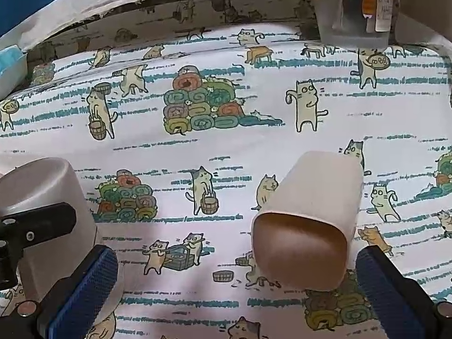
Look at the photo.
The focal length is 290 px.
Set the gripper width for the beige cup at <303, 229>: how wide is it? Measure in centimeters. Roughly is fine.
6 cm
